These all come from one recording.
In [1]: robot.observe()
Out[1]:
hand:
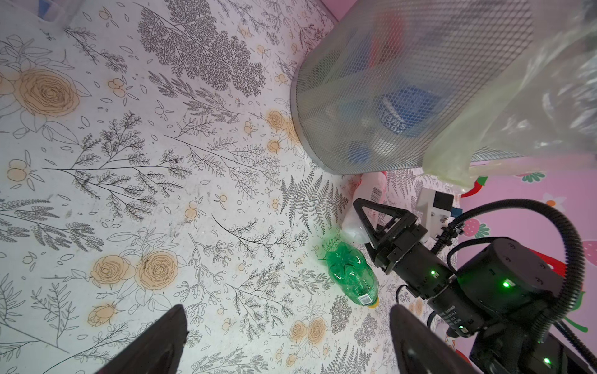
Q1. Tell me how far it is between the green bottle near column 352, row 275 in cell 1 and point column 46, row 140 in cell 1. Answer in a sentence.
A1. It's about 37.2 centimeters.

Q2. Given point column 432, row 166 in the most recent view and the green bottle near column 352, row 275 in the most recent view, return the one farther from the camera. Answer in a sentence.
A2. I'd go with the green bottle near column 352, row 275 in the most recent view.

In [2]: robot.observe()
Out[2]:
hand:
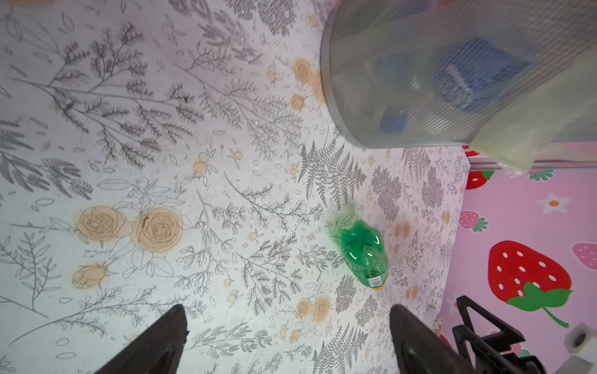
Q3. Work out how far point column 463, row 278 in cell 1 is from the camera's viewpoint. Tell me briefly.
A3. Maybe 24.3 centimeters.

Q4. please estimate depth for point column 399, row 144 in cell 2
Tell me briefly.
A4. Somewhere near 29.9 centimeters.

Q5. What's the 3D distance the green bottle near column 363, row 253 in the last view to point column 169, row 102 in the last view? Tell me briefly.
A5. About 27.9 centimeters.

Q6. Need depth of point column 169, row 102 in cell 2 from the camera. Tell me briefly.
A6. Looks like 18.9 centimeters.

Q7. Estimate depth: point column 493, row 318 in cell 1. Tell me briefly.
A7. Roughly 23.1 centimeters from the viewpoint.

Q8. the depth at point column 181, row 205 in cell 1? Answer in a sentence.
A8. It's about 24.7 centimeters away.

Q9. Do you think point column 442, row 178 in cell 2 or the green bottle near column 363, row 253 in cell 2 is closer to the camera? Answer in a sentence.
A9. It looks like the green bottle near column 363, row 253 in cell 2 is nearer.

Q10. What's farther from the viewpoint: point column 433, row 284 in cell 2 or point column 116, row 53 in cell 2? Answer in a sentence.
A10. My answer is point column 433, row 284 in cell 2.

